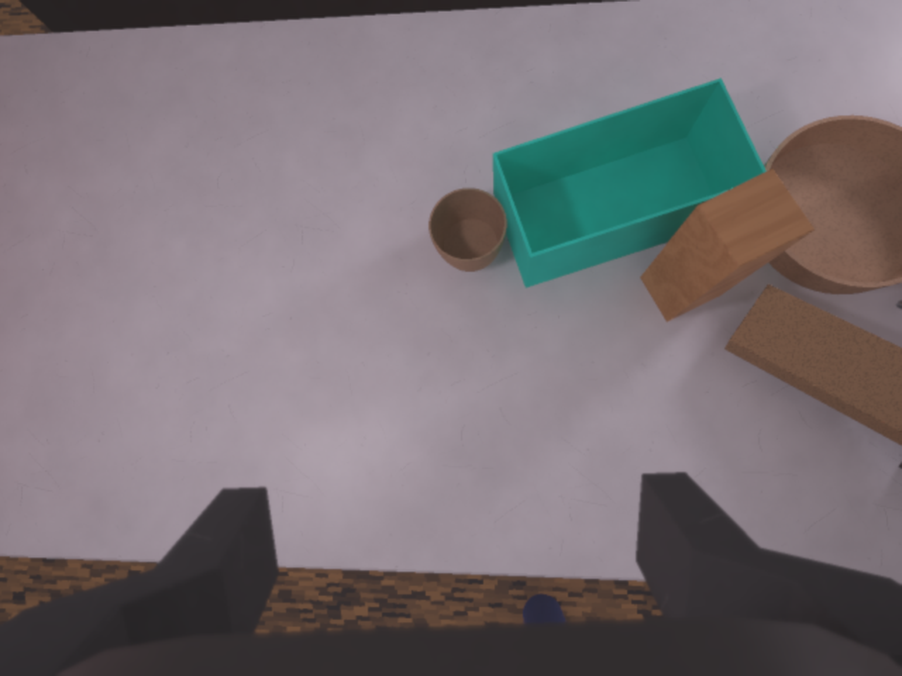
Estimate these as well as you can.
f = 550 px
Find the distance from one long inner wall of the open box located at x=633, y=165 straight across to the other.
8.2 cm.
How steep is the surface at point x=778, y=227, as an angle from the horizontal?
0 deg.
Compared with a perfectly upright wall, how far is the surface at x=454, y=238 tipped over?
89 deg.
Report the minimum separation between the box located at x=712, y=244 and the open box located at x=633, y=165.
1.4 cm.
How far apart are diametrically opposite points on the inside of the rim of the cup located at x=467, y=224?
5.9 cm.
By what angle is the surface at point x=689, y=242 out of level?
90 deg.
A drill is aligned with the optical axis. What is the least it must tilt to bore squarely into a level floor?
13 deg.
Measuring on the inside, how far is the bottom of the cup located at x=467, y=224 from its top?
4.4 cm.
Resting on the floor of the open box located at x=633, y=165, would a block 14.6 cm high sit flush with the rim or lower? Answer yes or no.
No.
